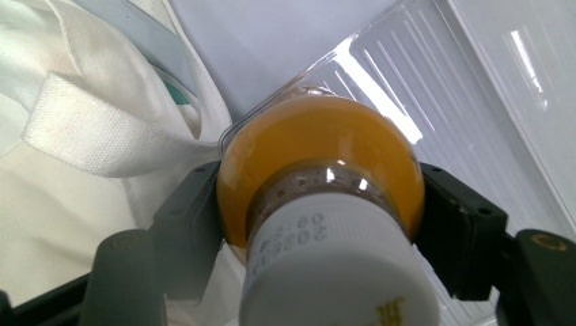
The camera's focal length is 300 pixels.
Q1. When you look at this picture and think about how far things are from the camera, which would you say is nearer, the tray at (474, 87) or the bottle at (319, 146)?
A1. Should be the bottle.

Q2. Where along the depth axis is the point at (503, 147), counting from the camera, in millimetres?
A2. It's roughly 211 mm from the lens.

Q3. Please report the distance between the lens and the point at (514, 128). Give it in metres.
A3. Its depth is about 0.207 m.

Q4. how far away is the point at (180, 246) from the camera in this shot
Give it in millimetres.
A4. I'd estimate 71 mm.

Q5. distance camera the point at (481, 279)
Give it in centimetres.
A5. It's about 7.3 cm away.

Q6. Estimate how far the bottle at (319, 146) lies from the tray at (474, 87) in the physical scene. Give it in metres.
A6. About 0.180 m apart.

